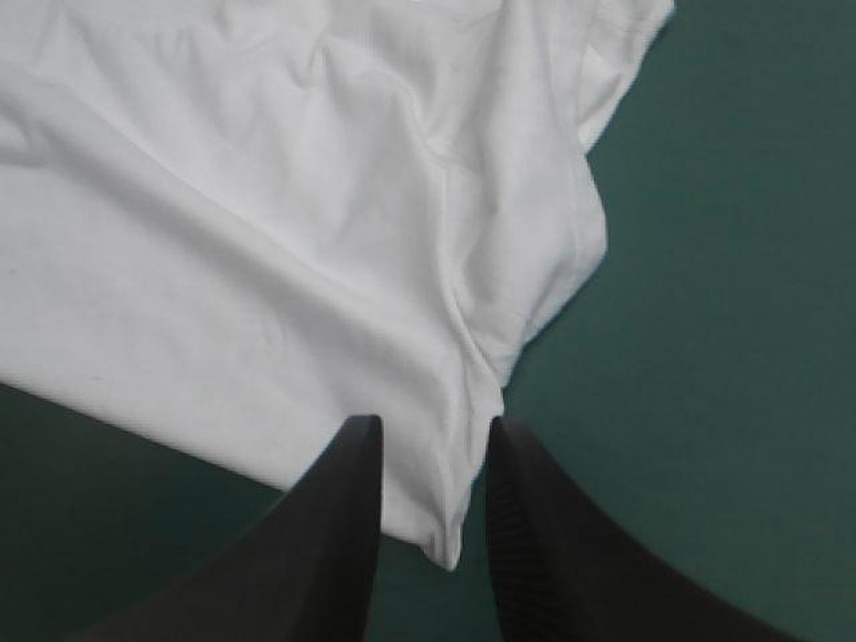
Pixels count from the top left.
<question>Estimate how much forward motion is left before the fingertips draw even with the T-shirt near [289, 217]. Report lengths in meters. A rough figure will do. Return JSON.</question>
<answer>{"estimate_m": 0.22}</answer>
<question>Is the gripper lined up with the T-shirt to within 0.035 metres? Return JSON.</question>
<answer>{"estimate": false}</answer>
